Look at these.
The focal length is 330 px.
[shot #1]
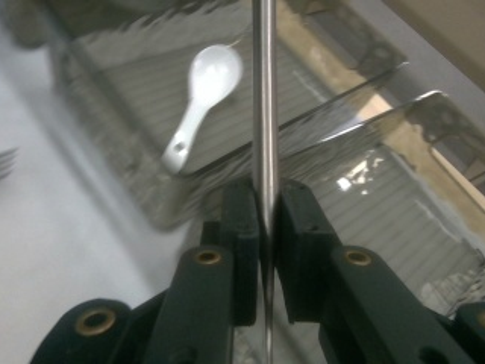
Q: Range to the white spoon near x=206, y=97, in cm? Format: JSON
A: {"answer_cm": 27.8}
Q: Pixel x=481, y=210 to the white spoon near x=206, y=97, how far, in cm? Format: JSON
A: {"answer_cm": 27.2}
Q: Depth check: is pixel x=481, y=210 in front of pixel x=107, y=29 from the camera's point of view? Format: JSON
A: {"answer": false}
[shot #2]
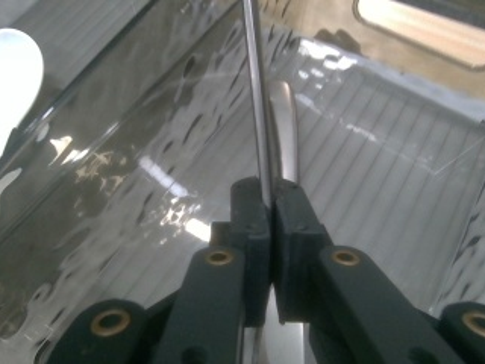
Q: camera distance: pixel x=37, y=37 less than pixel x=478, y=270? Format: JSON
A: {"answer": false}
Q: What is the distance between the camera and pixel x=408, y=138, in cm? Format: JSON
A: {"answer_cm": 20.8}
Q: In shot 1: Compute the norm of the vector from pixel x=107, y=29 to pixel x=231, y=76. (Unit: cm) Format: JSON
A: {"answer_cm": 10.6}
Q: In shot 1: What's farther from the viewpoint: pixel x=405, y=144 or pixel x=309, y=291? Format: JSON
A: {"answer": "pixel x=405, y=144"}
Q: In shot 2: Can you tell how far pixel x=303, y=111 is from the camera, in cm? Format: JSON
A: {"answer_cm": 21.3}
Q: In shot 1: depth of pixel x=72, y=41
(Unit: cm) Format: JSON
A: {"answer_cm": 17.9}
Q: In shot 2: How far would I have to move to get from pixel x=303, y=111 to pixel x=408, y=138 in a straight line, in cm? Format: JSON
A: {"answer_cm": 6.7}
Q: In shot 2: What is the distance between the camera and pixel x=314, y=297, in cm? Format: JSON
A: {"answer_cm": 7.4}
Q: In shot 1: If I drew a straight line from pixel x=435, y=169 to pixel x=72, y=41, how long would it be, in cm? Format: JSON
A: {"answer_cm": 32.6}
